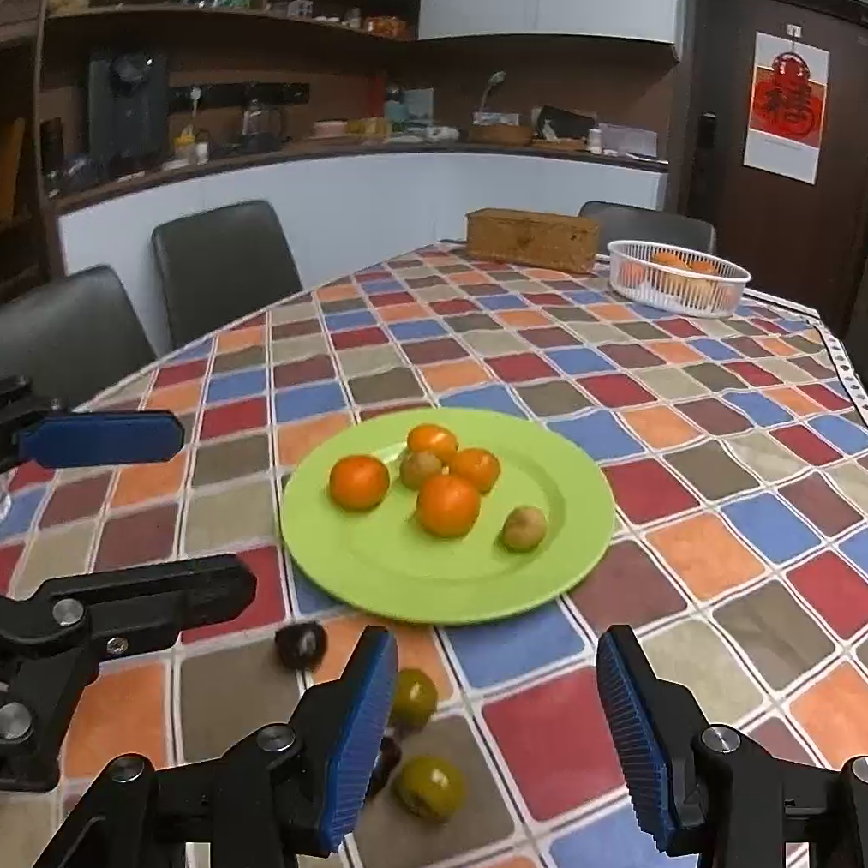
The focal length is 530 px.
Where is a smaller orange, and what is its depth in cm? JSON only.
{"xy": [358, 482], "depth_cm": 33.1}
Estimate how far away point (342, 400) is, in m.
0.48
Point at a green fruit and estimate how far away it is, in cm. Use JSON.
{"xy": [429, 784], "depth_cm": 18.8}
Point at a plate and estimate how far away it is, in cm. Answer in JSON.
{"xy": [372, 560], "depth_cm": 31.1}
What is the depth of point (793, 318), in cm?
87.7
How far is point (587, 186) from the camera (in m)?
1.73
